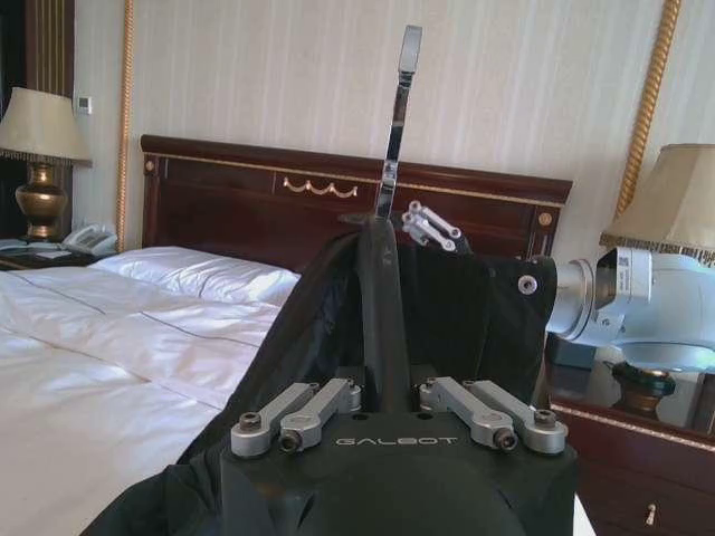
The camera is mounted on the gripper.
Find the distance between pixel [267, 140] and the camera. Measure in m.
2.002
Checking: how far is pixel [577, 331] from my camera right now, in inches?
14.8
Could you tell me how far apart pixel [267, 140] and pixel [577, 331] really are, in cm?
185.8
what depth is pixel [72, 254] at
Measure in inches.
79.9
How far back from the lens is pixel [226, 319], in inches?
47.0
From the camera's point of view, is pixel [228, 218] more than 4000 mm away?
no
